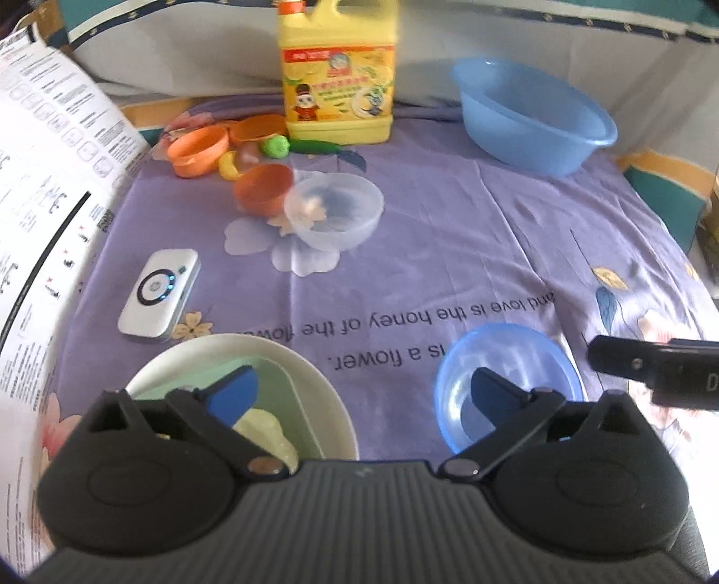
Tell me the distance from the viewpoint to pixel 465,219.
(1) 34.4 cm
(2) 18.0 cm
(1)
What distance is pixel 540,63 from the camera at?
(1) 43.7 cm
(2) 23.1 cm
(1)
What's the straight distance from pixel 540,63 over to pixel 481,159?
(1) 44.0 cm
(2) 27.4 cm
(2)
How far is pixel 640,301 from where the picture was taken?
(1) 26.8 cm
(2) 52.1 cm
(1)
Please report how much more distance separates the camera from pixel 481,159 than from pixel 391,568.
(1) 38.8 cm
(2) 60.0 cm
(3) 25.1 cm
(1)
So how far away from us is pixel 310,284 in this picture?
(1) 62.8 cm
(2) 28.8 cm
(2)
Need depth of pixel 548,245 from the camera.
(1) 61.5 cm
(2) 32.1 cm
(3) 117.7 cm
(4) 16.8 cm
(2)
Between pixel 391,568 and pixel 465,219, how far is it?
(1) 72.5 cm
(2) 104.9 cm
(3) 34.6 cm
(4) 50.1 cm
(3)
